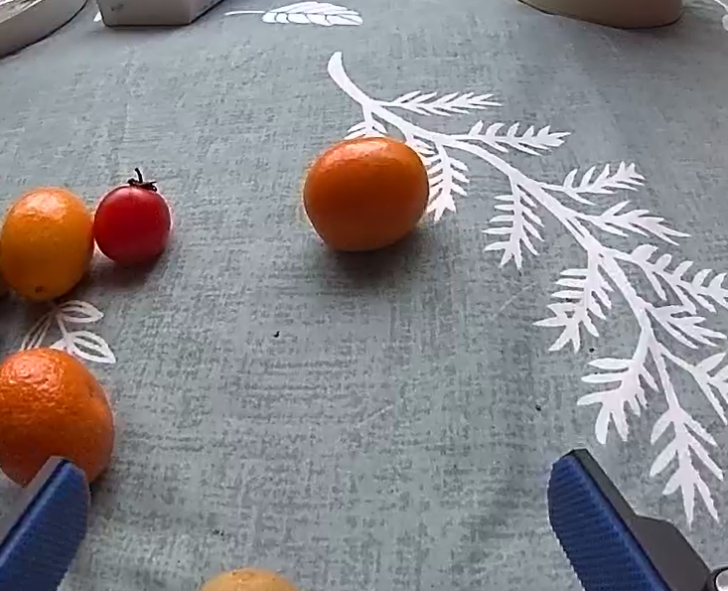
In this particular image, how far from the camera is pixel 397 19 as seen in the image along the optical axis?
1.101ft

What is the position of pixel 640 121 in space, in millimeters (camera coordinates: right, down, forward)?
(126, -78, 249)

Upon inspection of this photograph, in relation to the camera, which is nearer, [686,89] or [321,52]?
[686,89]

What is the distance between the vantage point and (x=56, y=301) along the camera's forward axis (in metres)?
0.208

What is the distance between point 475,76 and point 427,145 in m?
0.064

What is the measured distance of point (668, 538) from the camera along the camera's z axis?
0.081m

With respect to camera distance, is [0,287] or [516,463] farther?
[0,287]

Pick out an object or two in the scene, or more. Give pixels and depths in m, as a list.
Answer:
- tablecloth (424, 330): 0.184 m

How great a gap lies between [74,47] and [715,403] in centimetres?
43.5

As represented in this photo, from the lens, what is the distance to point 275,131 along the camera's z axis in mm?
270

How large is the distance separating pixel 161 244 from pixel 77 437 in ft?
0.309

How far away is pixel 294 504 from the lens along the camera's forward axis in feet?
0.486

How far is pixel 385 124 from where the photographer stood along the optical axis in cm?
26.1

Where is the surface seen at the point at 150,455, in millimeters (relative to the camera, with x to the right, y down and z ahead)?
(-60, 45, 161)

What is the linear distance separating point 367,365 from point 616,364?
0.073 metres

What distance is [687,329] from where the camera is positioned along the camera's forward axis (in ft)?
0.563

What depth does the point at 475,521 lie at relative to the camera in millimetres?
139

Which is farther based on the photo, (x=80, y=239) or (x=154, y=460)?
(x=80, y=239)
